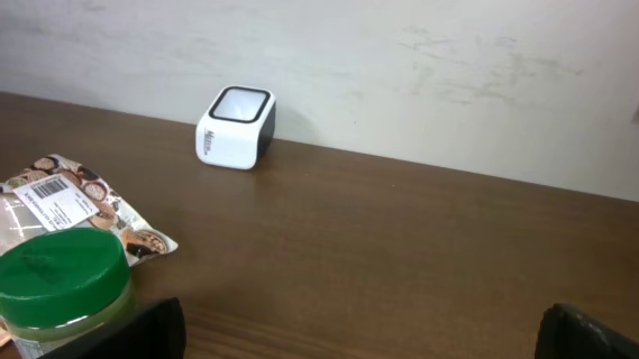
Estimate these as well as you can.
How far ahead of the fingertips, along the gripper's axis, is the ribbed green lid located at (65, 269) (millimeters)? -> About 104 mm
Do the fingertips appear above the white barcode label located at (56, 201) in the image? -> No
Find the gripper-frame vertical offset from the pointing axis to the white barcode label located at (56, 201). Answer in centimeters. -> 8.0 cm down
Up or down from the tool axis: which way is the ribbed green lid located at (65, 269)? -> Down
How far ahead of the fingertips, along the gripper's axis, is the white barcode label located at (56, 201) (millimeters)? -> About 228 mm
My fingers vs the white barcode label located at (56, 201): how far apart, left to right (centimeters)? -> 28.1 cm left
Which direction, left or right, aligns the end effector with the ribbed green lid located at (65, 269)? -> Left
